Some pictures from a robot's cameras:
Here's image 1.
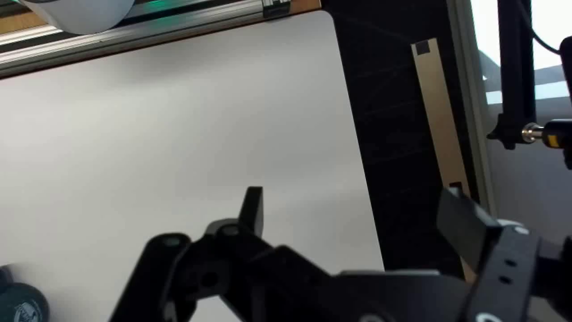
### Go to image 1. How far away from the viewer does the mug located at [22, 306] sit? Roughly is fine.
456 millimetres

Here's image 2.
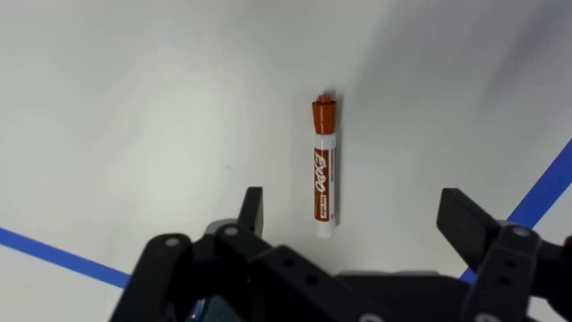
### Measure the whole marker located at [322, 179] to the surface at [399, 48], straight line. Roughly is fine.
113 millimetres

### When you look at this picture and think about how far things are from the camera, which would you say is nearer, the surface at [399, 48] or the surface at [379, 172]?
The surface at [399, 48]

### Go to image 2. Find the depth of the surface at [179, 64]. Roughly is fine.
252 millimetres

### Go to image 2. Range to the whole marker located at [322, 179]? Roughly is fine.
269 millimetres

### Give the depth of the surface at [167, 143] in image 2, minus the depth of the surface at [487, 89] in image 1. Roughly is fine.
-986 millimetres

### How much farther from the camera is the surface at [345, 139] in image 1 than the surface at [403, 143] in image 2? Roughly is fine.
248 millimetres

